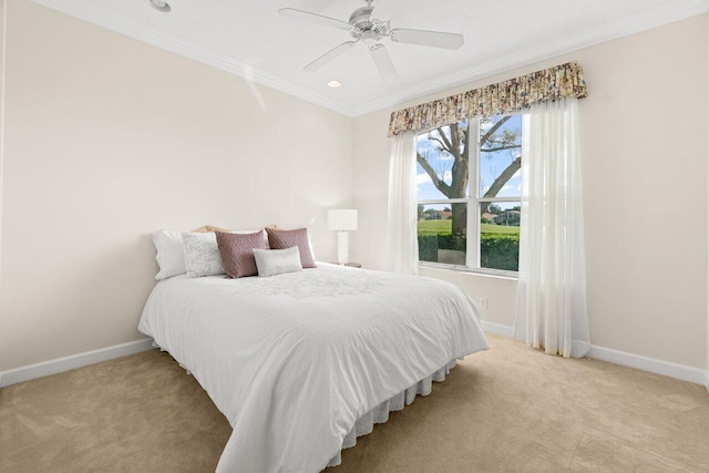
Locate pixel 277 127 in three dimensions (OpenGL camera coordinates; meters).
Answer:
(-0.90, 1.26, -3.84)

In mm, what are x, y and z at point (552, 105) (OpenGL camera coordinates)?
(1786, 1181, -2980)

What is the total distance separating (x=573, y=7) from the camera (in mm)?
2477

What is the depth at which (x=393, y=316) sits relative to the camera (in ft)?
6.06

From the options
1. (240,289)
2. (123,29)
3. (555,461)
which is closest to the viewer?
(555,461)

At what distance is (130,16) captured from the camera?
2643mm

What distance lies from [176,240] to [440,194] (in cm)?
287

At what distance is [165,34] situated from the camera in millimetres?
2867

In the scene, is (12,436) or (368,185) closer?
(12,436)

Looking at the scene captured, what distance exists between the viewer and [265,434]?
1.36m

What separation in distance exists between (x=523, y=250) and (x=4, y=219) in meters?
4.08

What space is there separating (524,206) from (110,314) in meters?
3.75

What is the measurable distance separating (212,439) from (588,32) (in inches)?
159

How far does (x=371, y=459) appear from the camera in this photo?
159 centimetres

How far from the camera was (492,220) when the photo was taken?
3574 millimetres

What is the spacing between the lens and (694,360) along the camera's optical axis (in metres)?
2.42

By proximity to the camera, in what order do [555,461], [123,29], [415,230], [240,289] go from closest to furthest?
[555,461]
[240,289]
[123,29]
[415,230]

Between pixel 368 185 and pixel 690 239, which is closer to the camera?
pixel 690 239

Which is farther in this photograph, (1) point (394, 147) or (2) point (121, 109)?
(1) point (394, 147)

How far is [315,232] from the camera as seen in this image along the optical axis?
170 inches

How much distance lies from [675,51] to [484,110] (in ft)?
4.60

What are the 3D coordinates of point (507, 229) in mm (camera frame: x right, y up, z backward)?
(1604, 69, -3449)

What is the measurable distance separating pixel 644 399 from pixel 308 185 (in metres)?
3.65
